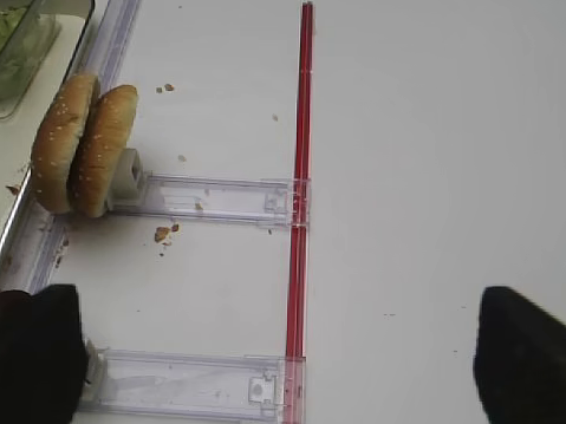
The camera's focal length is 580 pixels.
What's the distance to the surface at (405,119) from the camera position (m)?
0.464
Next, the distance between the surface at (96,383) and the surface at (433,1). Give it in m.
0.530
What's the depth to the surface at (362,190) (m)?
0.423
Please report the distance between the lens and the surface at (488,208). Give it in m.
0.419
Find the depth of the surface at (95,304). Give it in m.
0.111
